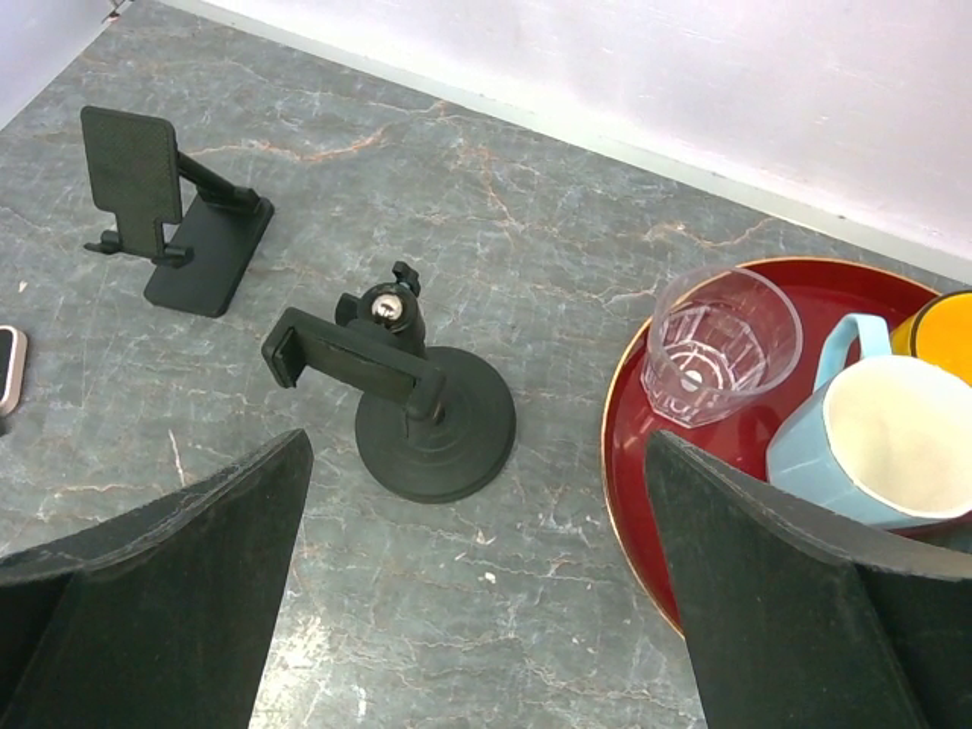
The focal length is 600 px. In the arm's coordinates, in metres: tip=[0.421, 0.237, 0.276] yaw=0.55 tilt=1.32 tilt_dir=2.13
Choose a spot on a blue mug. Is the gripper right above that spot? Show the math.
Blue mug: at (875, 448)
Going straight down, the gripper lands at: (500, 572)
Gap right in the image ≈ 0.187 m
Gap up in the image ≈ 0.040 m
Image right, in the arm's axes = (cos(yaw), sin(yaw)) = (cos(0.55), sin(0.55)) = (0.853, 0.523)
Image up, in the arm's axes = (-sin(yaw), cos(yaw)) = (-0.523, 0.853)
Move = gap right * image right + gap up * image up = 0.187 * (0.853, 0.523) + 0.040 * (-0.523, 0.853) = (0.139, 0.132) m
Target = tip + move = (0.421, 0.237) + (0.139, 0.132) = (0.560, 0.369) m
Length of the move = sqrt(0.139^2 + 0.132^2) = 0.192 m
Lined up (within 0.02 m)? 0.192 >= 0.02, so no
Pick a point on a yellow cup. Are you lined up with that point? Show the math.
Yellow cup: at (936, 334)
Going straight down, the gripper lands at: (500, 572)
Gap right in the image ≈ 0.263 m
Gap up in the image ≈ 0.118 m
Image right, in the arm's axes = (cos(yaw), sin(yaw)) = (cos(0.55), sin(0.55)) = (0.853, 0.523)
Image up, in the arm's axes = (-sin(yaw), cos(yaw)) = (-0.523, 0.853)
Move = gap right * image right + gap up * image up = 0.263 * (0.853, 0.523) + 0.118 * (-0.523, 0.853) = (0.163, 0.238) m
Target = tip + move = (0.421, 0.237) + (0.163, 0.238) = (0.584, 0.475) m
Length of the move = sqrt(0.163^2 + 0.238^2) = 0.288 m
Lined up (within 0.02 m)? 0.288 >= 0.02, so no
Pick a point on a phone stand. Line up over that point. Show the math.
Phone stand: at (457, 406)
Going straight down, the gripper lands at: (500, 572)
Gap right in the image ≈ -0.026 m
Gap up in the image ≈ 0.107 m
Image right, in the arm's axes = (cos(yaw), sin(yaw)) = (cos(0.55), sin(0.55)) = (0.853, 0.523)
Image up, in the arm's axes = (-sin(yaw), cos(yaw)) = (-0.523, 0.853)
Move = gap right * image right + gap up * image up = -0.026 * (0.853, 0.523) + 0.107 * (-0.523, 0.853) = (-0.078, 0.078) m
Target = tip + move = (0.421, 0.237) + (-0.078, 0.078) = (0.343, 0.315) m
Length of the move = sqrt((-0.078)^2 + 0.078^2) = 0.110 m
Lined up before the move (within 0.02 m)? 0.110 >= 0.02, so no
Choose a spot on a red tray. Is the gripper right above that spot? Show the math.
Red tray: at (825, 287)
Going straight down, the gripper lands at: (500, 572)
Gap right in the image ≈ 0.247 m
Gap up in the image ≈ 0.195 m
Image right, in the arm's axes = (cos(yaw), sin(yaw)) = (cos(0.55), sin(0.55)) = (0.853, 0.523)
Image up, in the arm's axes = (-sin(yaw), cos(yaw)) = (-0.523, 0.853)
Move = gap right * image right + gap up * image up = 0.247 * (0.853, 0.523) + 0.195 * (-0.523, 0.853) = (0.109, 0.296) m
Target = tip + move = (0.421, 0.237) + (0.109, 0.296) = (0.530, 0.533) m
Length of the move = sqrt(0.109^2 + 0.296^2) = 0.315 m
Lined up (within 0.02 m)? 0.315 >= 0.02, so no
